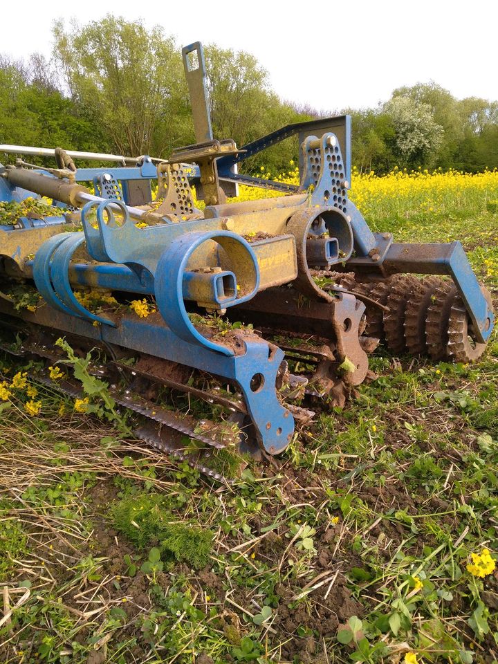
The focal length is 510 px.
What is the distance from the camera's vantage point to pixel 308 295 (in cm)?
313

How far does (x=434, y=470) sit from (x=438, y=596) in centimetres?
79

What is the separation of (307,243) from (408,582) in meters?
1.89

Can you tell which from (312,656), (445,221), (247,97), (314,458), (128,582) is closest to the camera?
(312,656)

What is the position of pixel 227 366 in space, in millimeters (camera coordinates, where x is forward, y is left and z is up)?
(2436, 104, -166)

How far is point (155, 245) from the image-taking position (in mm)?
2496

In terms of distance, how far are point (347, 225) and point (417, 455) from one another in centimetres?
153

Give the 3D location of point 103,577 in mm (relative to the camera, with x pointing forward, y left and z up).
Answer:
(2238, 636, -1072)

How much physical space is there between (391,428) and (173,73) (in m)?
28.5

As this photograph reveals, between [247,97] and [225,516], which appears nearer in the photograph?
[225,516]

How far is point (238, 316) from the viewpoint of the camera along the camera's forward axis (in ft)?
12.9

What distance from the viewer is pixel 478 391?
3.62m

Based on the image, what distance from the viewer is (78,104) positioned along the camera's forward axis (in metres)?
26.2

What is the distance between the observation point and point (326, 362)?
3291 millimetres

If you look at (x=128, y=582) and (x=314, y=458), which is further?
(x=314, y=458)

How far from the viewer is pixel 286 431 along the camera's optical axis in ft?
9.14

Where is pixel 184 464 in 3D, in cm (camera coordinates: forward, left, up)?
(274, 35, -71)

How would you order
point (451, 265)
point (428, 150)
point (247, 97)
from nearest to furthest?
point (451, 265) → point (247, 97) → point (428, 150)

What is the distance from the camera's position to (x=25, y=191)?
18.2 feet

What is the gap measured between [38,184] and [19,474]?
8.24ft

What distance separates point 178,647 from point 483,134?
44.8 m

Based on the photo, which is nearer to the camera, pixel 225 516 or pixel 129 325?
pixel 225 516

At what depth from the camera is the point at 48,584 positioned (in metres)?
2.23
